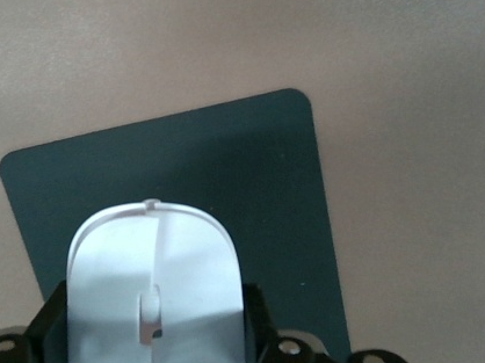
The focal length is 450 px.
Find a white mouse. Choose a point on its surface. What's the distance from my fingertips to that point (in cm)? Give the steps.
Where the fingertips would meet: at (158, 319), depth ≈ 16.4 cm
White mouse: at (156, 333), depth ≈ 13.3 cm
Forward = object depth - fingertip depth = 13.3 - 16.4 = -3.1 cm
Right of the fingertips ≈ 0.1 cm
Down from the fingertips ≈ -0.8 cm
Total distance = sqrt(forward^2 + right^2 + down^2) = sqrt((-3.1)^2 + 0.1^2 + (-0.8)^2) = 3.2 cm
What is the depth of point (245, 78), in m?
0.221
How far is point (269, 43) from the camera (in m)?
0.217
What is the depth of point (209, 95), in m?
0.224
